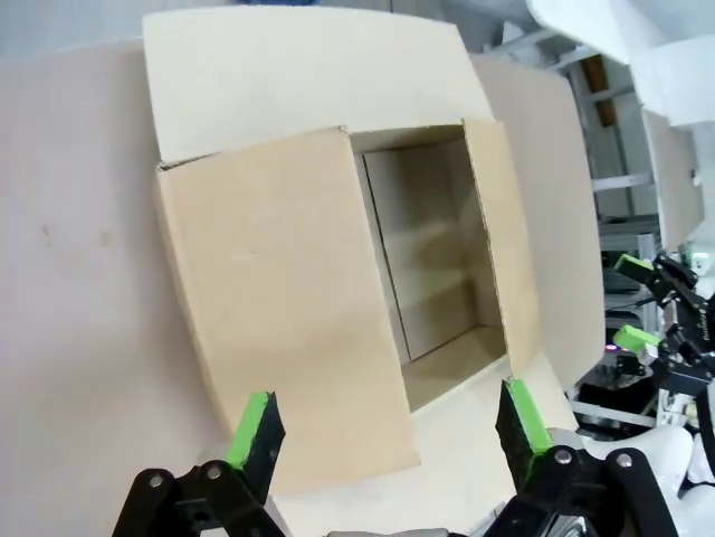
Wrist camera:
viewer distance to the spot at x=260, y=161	0.237 m
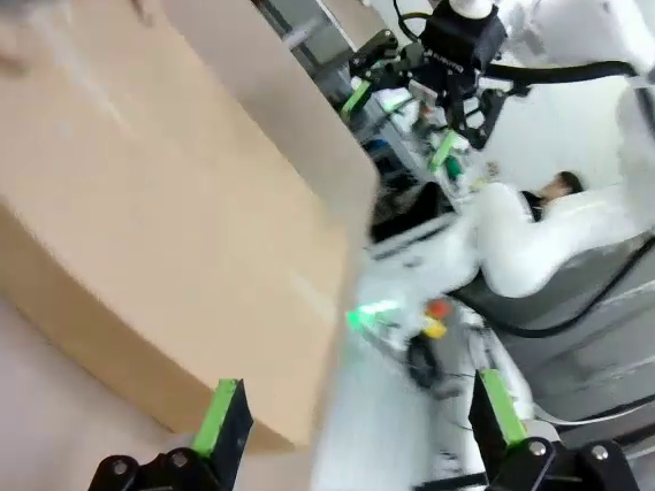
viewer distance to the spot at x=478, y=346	1.119 m
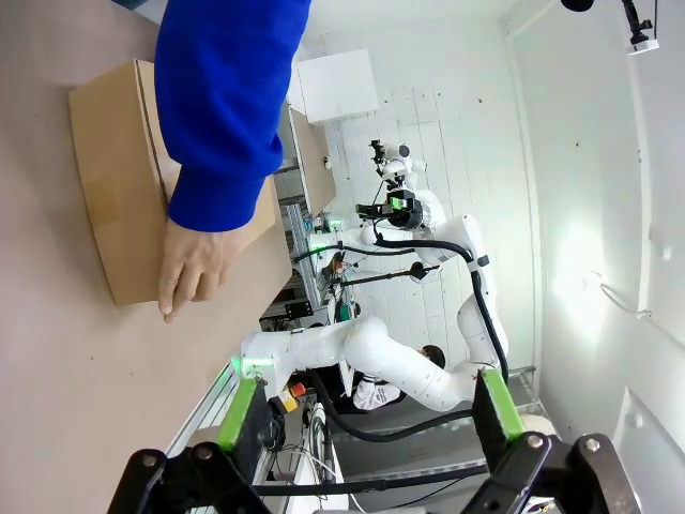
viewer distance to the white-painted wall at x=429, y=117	3.054 m
